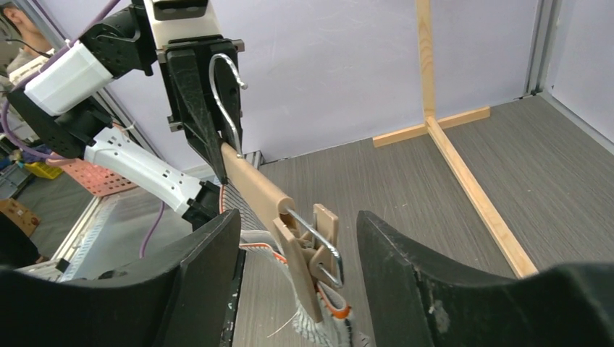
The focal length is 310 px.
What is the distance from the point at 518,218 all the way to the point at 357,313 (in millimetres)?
312

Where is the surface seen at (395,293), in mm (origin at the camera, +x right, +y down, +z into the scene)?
(25, 32, 85)

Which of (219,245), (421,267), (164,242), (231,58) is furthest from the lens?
(164,242)

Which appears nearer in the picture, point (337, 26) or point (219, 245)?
point (219, 245)

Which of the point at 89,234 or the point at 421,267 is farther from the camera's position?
the point at 89,234

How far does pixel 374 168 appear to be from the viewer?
2.350 feet

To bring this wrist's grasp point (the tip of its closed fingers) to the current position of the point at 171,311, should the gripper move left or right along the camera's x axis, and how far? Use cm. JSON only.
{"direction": "left", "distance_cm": 2.6}

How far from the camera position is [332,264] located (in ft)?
0.44

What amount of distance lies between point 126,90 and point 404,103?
709 mm

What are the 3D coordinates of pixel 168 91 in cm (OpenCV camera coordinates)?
(-13.4, -8.5, 30.9)

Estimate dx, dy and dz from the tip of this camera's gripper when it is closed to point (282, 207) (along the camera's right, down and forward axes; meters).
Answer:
(-0.007, -0.003, 0.008)

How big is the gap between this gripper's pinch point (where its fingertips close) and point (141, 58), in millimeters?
337

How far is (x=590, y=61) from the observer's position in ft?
1.95

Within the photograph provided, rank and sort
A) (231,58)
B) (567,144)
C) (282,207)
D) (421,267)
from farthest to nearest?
(567,144) > (231,58) > (282,207) > (421,267)

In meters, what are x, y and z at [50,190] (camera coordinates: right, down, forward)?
(-2.577, 0.133, 3.154)

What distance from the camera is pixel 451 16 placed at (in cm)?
67.4

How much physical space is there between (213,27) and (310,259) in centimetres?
24.2

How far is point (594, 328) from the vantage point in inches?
1.24

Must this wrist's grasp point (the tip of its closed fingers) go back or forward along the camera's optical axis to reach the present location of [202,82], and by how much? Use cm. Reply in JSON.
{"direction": "forward", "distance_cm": 13.8}

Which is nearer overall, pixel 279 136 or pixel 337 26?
pixel 337 26

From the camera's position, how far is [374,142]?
0.76 meters

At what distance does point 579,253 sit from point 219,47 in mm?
558

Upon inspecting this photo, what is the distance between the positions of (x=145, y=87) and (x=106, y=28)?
0.45 m

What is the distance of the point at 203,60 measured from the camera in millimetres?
281

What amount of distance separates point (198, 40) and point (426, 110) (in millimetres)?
564

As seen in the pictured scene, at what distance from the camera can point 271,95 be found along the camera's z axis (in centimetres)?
79.6

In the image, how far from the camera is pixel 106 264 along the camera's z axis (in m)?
0.76
